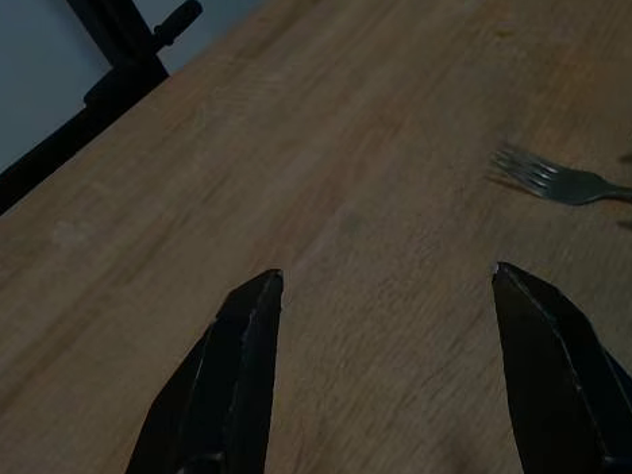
Is the spot at pixel (426, 215) farther from the camera than the spot at pixel (553, 8)? True or false?
Answer:
False.
Is the spot at pixel (407, 450) farther from the camera than the spot at pixel (404, 177)? True or false?
Answer:
False.
Is the spot at pixel (231, 146) farther from the camera than the spot at pixel (575, 241)? True or false?
Answer:
True.
